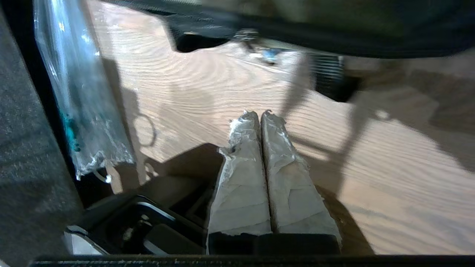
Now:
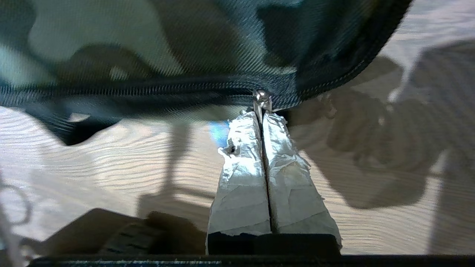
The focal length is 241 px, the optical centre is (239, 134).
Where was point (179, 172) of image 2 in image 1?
[290, 120]
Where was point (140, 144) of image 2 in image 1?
[258, 90]
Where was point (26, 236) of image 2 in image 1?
[150, 156]
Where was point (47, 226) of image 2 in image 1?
[166, 151]
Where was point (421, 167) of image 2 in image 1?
out of view
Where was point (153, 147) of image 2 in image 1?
[269, 93]
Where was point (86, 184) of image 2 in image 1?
[203, 121]
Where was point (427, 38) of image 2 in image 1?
out of view
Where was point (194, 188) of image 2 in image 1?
[301, 137]
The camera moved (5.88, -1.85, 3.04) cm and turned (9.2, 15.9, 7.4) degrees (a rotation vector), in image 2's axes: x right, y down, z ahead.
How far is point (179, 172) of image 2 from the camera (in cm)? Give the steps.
In image 1: (290, 120)
Lens distortion: small
Corrected for the turn = (290, 120) rotated by (-9.2, -15.9, -7.4) degrees = (223, 157)
Parallax in x = 223 - 179 = 44 px
Pixels from centre = 223 - 239 = -16 px
Depth = (focal length * move right - pixels from centre * move ahead) / parallax = (241 * 5.88 - (-16) * 3.04) / 44 = (1417.08 - (-48.64)) / 44 = 1465.72 / 44 = 33.3 cm
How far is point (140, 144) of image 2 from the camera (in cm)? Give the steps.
In image 1: (258, 90)
Lens distortion: small
Corrected for the turn = (258, 90) rotated by (-9.2, -15.9, -7.4) degrees = (187, 131)
Parallax in x = 187 - 140 = 47 px
Pixels from centre = 187 - 239 = -52 px
Depth = (focal length * move right - pixels from centre * move ahead) / parallax = (241 * 5.88 - (-52) * 3.04) / 47 = (1417.08 - (-158.08)) / 47 = 1575.16 / 47 = 33.5 cm
